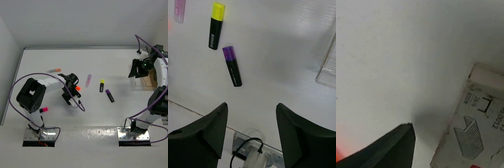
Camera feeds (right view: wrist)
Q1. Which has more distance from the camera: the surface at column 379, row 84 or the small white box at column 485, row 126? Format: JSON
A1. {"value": "surface at column 379, row 84"}

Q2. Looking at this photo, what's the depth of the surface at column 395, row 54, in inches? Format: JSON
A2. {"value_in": 5.5}

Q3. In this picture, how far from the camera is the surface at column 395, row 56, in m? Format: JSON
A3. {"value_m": 0.140}

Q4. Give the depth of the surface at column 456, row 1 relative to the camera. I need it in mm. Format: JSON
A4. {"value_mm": 119}

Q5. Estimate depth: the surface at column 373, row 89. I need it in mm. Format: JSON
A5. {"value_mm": 153}

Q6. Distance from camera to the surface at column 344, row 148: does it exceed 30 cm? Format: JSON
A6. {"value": false}

